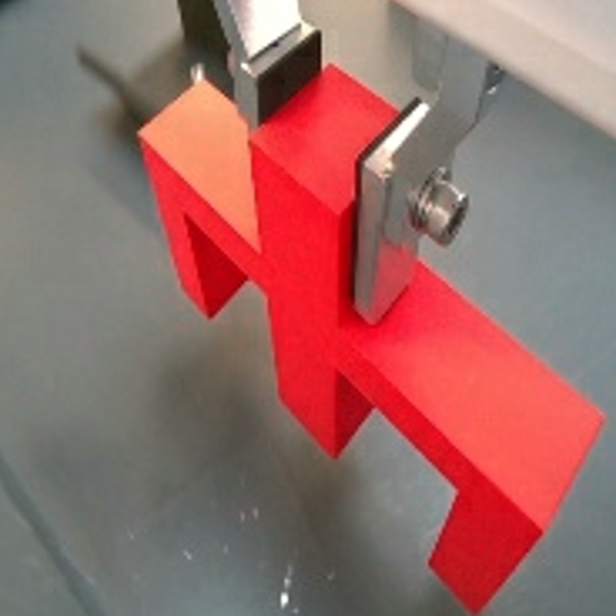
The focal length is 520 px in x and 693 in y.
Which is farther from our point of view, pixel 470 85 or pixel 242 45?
pixel 242 45

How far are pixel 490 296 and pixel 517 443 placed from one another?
15.0 cm

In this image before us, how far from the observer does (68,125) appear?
1.159 ft

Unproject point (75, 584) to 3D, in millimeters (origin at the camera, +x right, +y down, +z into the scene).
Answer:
(-100, 89, 216)

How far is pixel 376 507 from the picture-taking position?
0.227m

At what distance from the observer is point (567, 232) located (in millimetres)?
294

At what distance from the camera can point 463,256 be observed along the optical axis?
0.289m

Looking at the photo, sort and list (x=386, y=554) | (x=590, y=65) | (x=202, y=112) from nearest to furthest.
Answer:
1. (x=590, y=65)
2. (x=202, y=112)
3. (x=386, y=554)

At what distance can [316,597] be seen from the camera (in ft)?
0.690

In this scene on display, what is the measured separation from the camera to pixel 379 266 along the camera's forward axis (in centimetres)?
13.3

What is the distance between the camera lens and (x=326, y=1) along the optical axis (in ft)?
1.332

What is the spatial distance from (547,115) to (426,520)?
222 millimetres

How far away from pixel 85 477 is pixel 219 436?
0.063 m

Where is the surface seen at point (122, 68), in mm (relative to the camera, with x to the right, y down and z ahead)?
(-133, -128, 379)

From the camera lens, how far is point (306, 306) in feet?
0.525

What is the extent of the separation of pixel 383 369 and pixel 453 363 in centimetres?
2.0

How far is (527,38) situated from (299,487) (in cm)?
18.7

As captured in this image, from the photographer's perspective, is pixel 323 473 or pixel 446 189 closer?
pixel 446 189

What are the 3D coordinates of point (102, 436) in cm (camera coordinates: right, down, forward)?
(-9.9, 4.7, 24.7)

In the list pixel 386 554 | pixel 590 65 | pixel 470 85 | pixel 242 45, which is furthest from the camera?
pixel 386 554

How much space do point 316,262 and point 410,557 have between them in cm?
12.2

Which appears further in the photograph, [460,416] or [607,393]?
[607,393]

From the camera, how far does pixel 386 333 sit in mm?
152
